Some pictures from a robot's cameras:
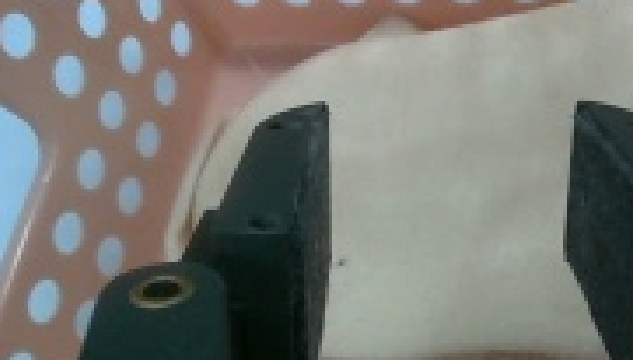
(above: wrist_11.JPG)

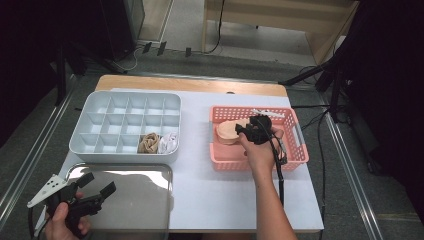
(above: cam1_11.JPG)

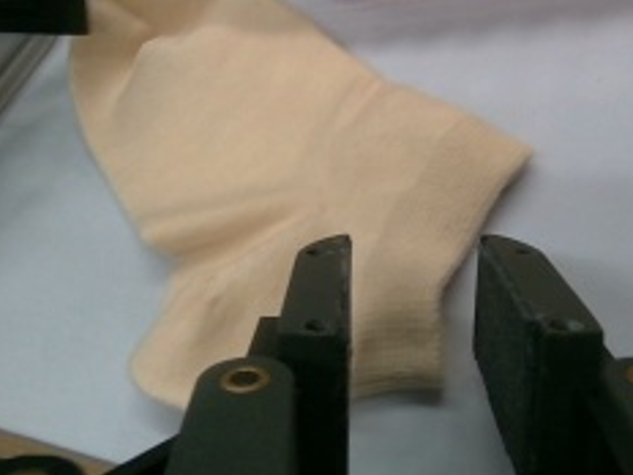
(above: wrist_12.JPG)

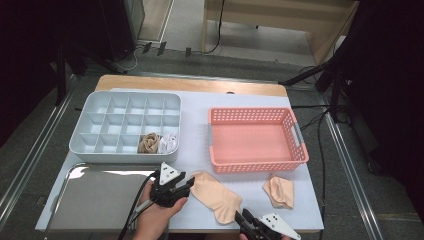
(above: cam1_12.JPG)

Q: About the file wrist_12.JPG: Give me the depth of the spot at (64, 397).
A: ~14.7 cm
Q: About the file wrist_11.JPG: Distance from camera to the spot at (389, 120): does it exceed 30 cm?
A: No
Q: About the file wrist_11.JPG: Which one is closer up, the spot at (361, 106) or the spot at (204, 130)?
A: The spot at (361, 106)
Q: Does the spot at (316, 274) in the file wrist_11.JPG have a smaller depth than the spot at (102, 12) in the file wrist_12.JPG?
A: Yes
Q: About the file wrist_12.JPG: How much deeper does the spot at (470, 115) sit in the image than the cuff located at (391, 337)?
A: ~2.4 cm
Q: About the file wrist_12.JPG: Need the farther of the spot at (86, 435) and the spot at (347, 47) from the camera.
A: The spot at (347, 47)
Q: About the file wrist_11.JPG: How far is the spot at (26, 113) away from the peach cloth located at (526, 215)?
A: ~10.1 cm
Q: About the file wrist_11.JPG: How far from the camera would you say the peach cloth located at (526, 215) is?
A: ~13.7 cm
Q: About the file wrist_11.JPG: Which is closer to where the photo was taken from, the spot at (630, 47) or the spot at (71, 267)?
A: The spot at (630, 47)
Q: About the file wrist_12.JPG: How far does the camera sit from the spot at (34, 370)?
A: ~15.6 cm
